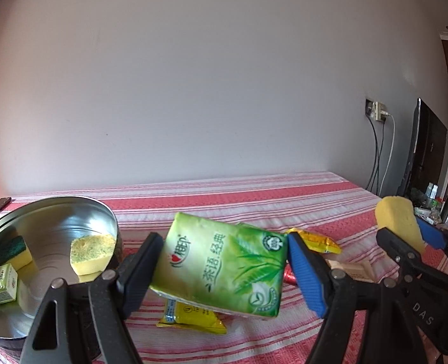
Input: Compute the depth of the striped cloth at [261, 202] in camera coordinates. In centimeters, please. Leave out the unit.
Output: 39.0
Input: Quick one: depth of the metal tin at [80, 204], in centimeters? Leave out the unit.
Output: 23.3
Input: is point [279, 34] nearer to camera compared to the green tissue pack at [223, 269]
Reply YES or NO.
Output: NO.
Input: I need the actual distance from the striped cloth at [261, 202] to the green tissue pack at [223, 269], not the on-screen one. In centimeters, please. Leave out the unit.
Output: 30.9
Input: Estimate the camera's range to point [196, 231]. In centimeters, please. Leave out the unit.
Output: 10.5
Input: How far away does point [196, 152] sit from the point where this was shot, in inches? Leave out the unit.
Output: 19.0
